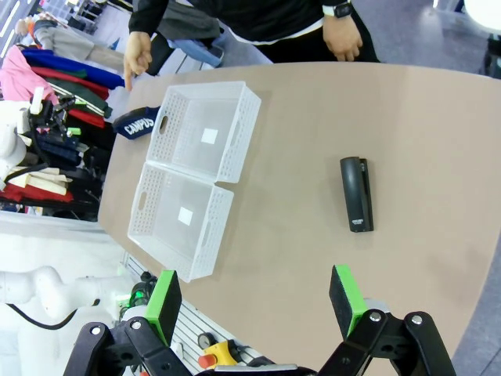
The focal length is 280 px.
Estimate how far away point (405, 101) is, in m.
0.412
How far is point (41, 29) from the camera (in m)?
2.107
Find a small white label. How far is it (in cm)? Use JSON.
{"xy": [209, 135], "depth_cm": 69.0}
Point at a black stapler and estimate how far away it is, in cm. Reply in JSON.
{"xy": [354, 166], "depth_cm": 40.6}
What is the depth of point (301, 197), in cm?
51.2
